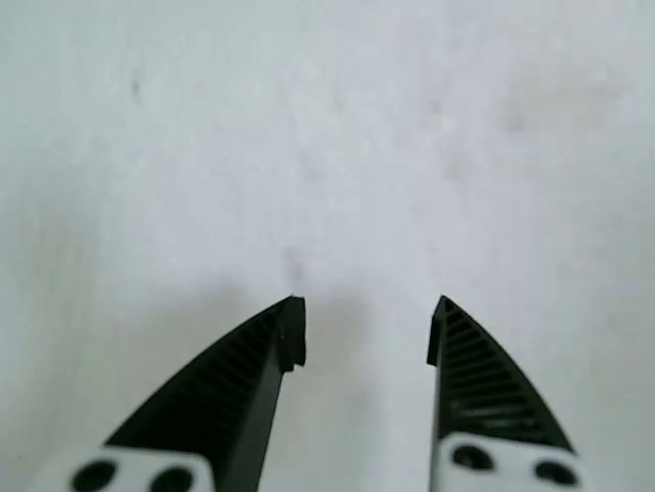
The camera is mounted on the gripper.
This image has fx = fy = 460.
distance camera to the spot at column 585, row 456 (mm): 137
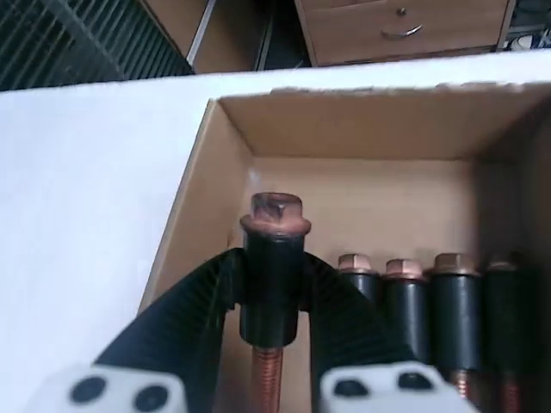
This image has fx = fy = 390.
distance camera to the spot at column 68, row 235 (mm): 256
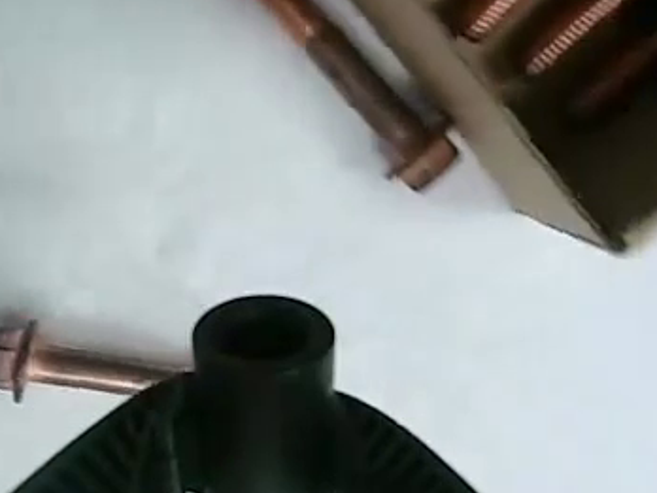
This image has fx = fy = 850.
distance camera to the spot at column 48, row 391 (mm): 214
